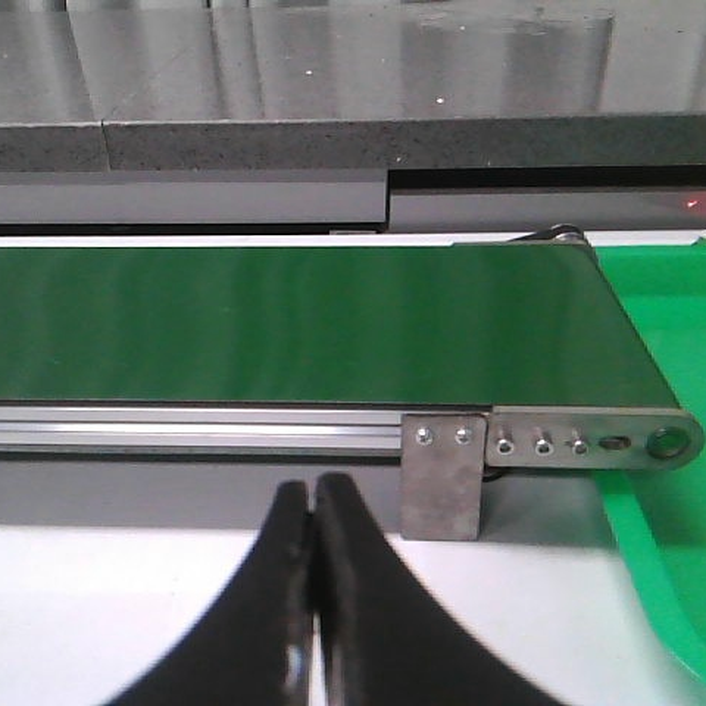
Forward distance along the approach axis, fingertips to the green tray at column 697, row 528?
a: 17.1 cm
b: 34.9 cm
-> a
Determine the left-right offset of the green tray at column 697, row 528 from the fingertips.
a: right by 16.4 cm
b: left by 16.4 cm
-> a
